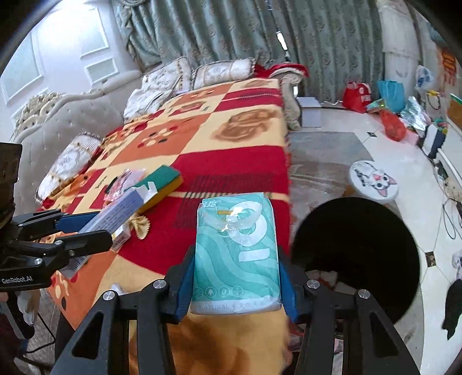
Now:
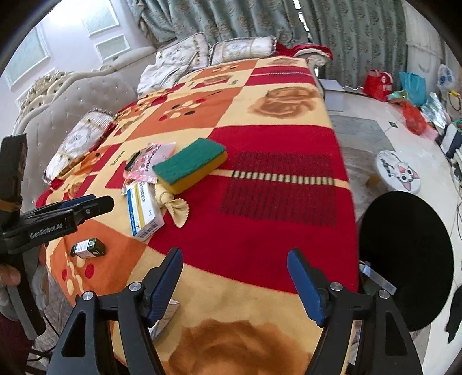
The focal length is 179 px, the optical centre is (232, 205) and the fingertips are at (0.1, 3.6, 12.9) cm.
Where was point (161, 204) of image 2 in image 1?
[129, 221]
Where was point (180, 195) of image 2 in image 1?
[143, 213]
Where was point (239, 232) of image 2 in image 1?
[184, 242]
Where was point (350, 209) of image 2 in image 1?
[286, 220]
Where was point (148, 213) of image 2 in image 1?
[118, 228]
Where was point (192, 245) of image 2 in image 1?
[149, 254]
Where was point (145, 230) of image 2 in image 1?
[116, 241]
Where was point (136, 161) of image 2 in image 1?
[113, 185]
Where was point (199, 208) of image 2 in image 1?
[157, 224]
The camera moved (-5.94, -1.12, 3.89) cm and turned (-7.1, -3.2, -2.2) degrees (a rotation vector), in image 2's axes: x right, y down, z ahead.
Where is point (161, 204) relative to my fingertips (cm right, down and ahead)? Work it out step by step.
Match in image 1: (129, 221)
Lens distortion: too large to triangulate
Estimated depth ≈ 23.7 cm
Right of the camera ≈ -9.8 cm
Down from the camera ≈ 0.0 cm
Offset = (right, down, depth) - fingertips = (-9.8, 0.0, 23.7) - (0.1, 3.6, 12.9) = (-9.9, -3.6, 10.8) cm
Is that point where the fingertips would close? no
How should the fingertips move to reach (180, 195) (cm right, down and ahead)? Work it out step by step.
Match in image 1: (143, 213)
Lens distortion: too large to triangulate
Estimated depth ≈ 25.0 cm
Right of the camera = (x - centre x) × depth / focal length = (180 - 232) × 25.0 / 179 = -7.3 cm
Down from the camera = (y - centre y) × depth / focal length = (195 - 205) × 25.0 / 179 = -1.4 cm
Offset = (right, down, depth) - fingertips = (-7.3, -1.4, 25.0) - (0.1, 3.6, 12.9) = (-7.4, -5.0, 12.1) cm
Is that point where the fingertips would close? no
